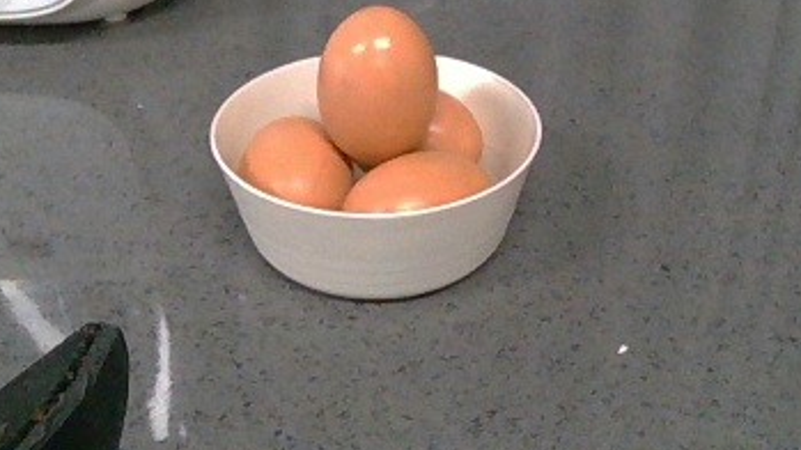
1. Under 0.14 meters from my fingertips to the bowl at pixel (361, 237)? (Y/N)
N
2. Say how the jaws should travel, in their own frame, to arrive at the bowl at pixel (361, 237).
left by 0.023 meters, down by 0.101 meters, forward by 0.160 meters
